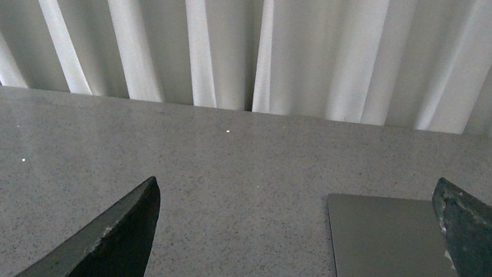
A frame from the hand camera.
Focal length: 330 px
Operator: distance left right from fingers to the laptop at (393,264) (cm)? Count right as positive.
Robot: +14.7
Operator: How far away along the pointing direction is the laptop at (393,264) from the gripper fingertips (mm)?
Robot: 172
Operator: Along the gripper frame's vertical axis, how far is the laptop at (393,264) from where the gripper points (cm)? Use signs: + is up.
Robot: -27.1
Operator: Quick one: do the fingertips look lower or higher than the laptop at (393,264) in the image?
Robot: higher
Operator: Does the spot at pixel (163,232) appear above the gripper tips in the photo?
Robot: no
